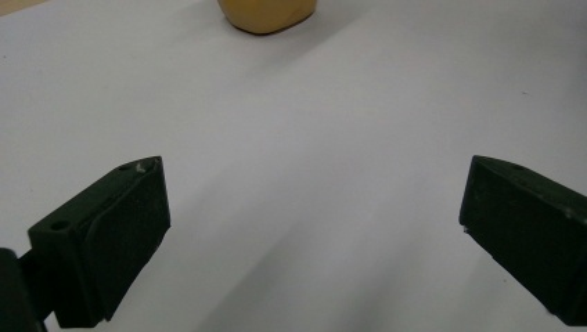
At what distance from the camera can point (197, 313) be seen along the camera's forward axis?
118 millimetres

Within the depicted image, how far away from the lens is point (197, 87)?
202 millimetres

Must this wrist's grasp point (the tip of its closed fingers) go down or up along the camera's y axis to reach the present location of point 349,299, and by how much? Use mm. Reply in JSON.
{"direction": "down", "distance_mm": 46}

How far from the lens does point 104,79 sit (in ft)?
0.68

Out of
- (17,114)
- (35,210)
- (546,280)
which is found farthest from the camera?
(17,114)

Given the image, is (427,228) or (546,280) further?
(427,228)

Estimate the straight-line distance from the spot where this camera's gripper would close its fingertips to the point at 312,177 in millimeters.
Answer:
44

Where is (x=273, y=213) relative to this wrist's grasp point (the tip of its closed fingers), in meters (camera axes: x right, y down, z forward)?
(-0.019, 0.015, 0.031)

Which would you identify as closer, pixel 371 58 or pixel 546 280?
pixel 546 280

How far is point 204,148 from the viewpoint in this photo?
0.17 m

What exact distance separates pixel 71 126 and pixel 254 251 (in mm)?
141

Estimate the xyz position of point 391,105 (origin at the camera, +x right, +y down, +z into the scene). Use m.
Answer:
(0.062, -0.038, 0.191)

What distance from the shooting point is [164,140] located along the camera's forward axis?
0.568ft

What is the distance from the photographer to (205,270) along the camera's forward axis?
0.13m

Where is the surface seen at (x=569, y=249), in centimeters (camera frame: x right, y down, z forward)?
(5.6, 1.7, 6.1)

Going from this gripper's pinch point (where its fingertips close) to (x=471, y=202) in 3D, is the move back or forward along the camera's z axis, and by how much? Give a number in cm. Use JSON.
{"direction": "back", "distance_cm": 2.8}

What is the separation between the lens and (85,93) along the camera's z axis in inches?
7.83

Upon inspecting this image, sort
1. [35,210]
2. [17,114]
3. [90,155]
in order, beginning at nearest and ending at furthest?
[35,210], [90,155], [17,114]

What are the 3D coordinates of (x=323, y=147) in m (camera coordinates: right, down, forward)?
(0.017, -0.011, 0.170)

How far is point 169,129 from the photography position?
0.586 ft

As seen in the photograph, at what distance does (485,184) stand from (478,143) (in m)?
0.11

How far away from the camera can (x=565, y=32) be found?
0.806 feet

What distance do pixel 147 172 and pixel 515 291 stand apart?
14.6 cm

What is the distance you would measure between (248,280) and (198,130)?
0.309 feet

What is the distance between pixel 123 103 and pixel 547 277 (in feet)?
0.72

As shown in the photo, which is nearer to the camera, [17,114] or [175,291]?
[175,291]

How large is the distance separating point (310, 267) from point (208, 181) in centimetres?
6.8
